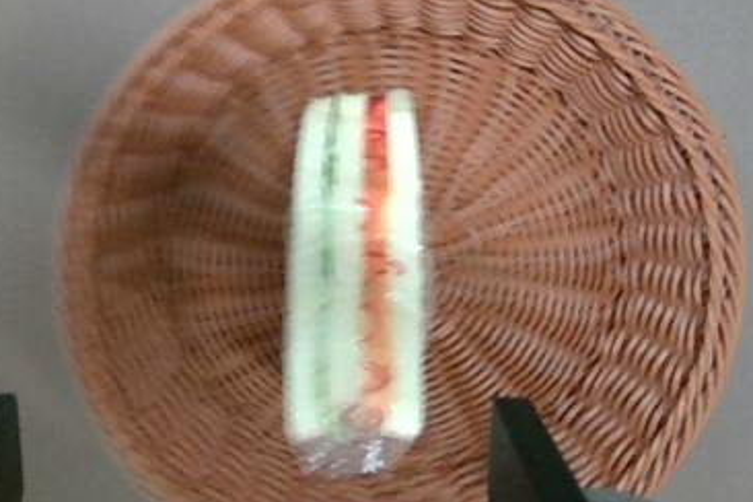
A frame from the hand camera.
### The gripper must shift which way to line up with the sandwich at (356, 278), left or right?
right

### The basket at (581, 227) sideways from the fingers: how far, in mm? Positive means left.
-135

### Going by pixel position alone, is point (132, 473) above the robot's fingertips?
no

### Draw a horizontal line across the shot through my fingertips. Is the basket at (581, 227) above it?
yes

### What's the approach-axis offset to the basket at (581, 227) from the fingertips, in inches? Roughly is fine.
8

